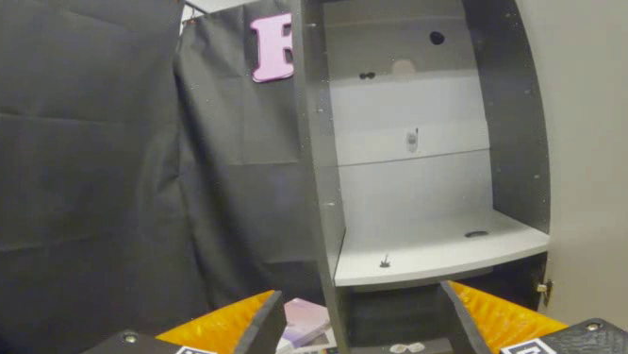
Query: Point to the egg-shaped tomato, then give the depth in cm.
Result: Not in frame.
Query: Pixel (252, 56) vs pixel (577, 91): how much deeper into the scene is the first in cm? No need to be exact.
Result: 83 centimeters.
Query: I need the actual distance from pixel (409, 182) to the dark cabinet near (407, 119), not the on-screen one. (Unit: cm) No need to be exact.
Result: 16 centimeters.
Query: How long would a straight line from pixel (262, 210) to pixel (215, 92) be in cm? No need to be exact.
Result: 52 centimeters.
